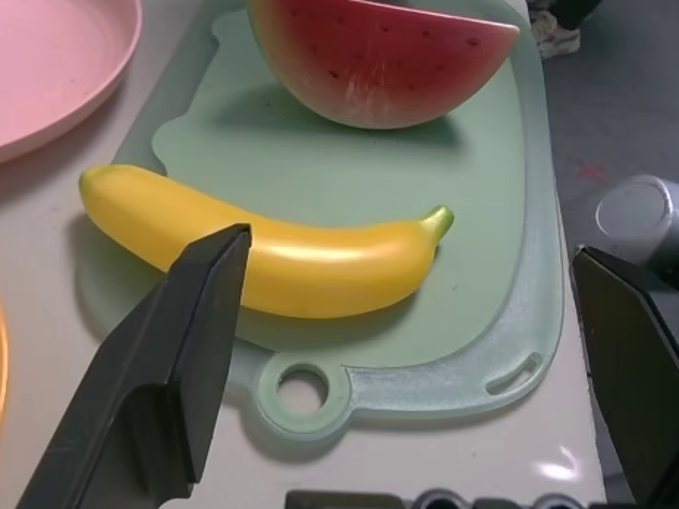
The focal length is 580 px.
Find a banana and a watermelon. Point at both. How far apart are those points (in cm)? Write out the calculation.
Banana: pixel (307, 273), depth ~ 21.4 cm
Watermelon: pixel (371, 65), depth ~ 28.0 cm
Difference across the image ~ 9.9 cm
Depth difference = 28.0 - 21.4 = 6.6 cm
Distance = sqrt(difference across the image**2 + depth difference**2) = sqrt(9.9**2 + 6.6**2) = 11.9 cm
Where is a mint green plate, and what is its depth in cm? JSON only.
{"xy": [467, 346], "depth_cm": 24.2}
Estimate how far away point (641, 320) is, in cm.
9.6
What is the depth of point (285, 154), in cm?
29.2
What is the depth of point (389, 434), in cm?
21.9
